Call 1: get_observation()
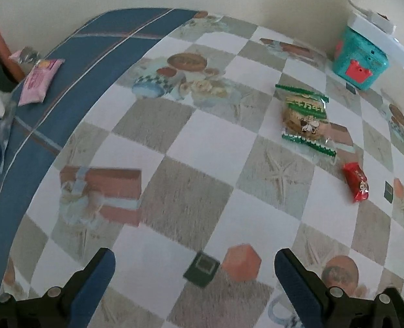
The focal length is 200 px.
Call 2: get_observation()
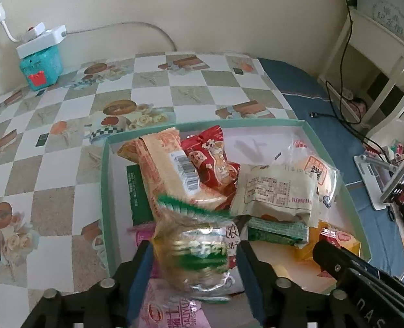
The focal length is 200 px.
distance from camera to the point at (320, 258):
12cm
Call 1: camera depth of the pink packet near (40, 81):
21cm
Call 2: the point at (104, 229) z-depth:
16cm
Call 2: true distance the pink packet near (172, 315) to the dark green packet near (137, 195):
11cm
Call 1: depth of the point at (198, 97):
21cm
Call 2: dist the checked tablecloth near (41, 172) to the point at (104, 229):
15cm
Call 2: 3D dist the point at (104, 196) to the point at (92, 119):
15cm
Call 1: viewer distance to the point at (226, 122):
19cm
